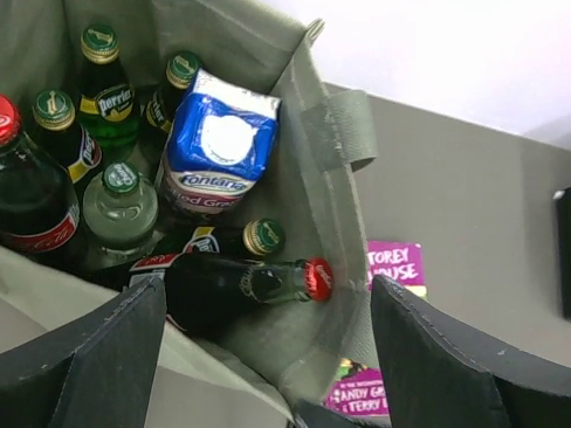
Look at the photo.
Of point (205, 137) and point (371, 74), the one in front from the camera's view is point (205, 137).
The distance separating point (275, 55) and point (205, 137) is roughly 71 mm.
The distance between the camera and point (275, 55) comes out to 305 mm.
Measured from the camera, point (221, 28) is 313 mm away.
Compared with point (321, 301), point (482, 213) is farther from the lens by 373 mm.
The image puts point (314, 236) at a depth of 309 mm.
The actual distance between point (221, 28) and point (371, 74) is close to 348 mm.
